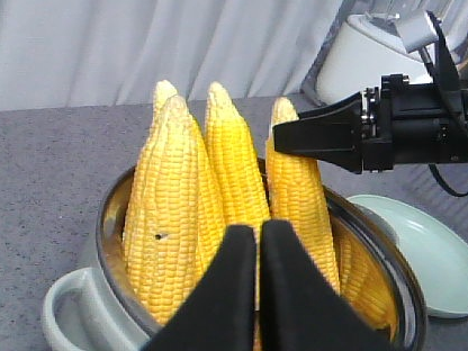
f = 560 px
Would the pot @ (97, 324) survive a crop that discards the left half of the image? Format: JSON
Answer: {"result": "no"}
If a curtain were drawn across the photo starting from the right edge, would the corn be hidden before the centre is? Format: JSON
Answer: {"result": "no"}
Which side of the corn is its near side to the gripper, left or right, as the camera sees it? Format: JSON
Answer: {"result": "right"}
